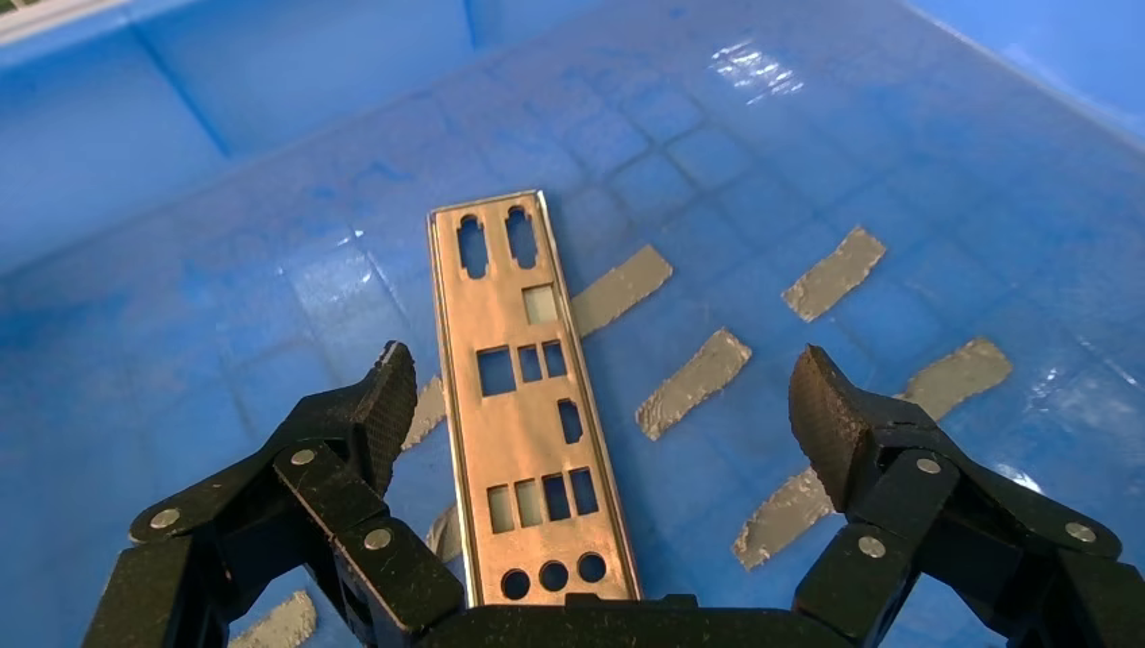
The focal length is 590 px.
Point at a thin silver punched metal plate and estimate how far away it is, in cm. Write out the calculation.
Position in the image: (529, 405)
Endpoints: (448, 420), (591, 392)
Size in pixels = sqrt((591 - 448)^2 + (420 - 392)^2) = 146 px
Real size: about 5.3 cm
Distance = focal length * real size / size in pixels = 590 * 5.3 / 146 = 21.4 cm
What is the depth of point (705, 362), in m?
0.23
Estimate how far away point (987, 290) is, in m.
0.23
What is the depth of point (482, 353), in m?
0.23
